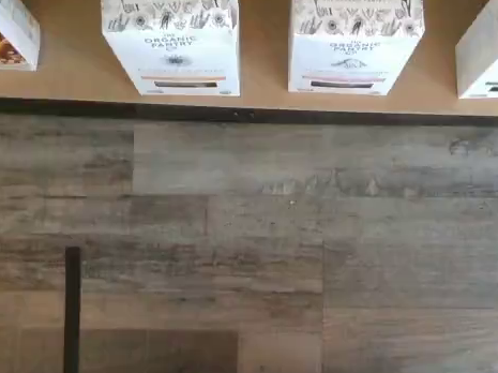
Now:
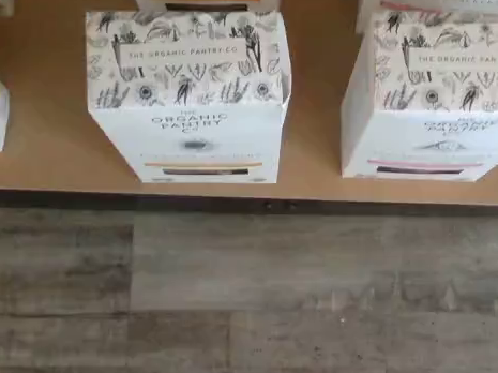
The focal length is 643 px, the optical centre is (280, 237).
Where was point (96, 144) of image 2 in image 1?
[106, 65]
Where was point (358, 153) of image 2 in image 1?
[294, 70]
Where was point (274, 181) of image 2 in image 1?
[238, 94]
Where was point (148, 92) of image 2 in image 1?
[142, 21]
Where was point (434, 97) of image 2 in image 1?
[333, 25]
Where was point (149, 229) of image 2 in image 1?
[145, 134]
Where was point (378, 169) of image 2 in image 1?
[312, 84]
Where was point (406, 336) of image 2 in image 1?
[338, 214]
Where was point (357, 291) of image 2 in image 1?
[303, 181]
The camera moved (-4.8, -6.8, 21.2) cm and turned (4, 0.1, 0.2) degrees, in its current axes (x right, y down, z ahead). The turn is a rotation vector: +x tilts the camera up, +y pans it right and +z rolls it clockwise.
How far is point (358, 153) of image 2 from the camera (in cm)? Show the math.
Same point in image 1: (294, 70)
Lens distortion: small
Corrected for the turn = (294, 70) rotated by (-4, -0.1, -0.2) degrees = (292, 117)
Disparity in x = 292 - 358 = -66 px
Pixels from centre = 292 - 280 = 12 px
Depth = (focal length * move right - pixels from centre * move ahead) / disparity = (643 * (-4.8) - 12 * 21.2) / (-66) = (-3086.4 - 254.4) / (-66) = -3340.8 / (-66) = 50.6 cm
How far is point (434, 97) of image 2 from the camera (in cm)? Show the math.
Same point in image 1: (333, 25)
Lens distortion: small
Corrected for the turn = (333, 25) rotated by (-4, -0.1, -0.2) degrees = (330, 74)
Disparity in x = 330 - 434 = -104 px
Pixels from centre = 330 - 280 = 50 px
Depth = (focal length * move right - pixels from centre * move ahead) / disparity = (643 * (-4.8) - 50 * 21.2) / (-104) = (-3086.4 - 1060) / (-104) = -4146.4 / (-104) = 39.9 cm
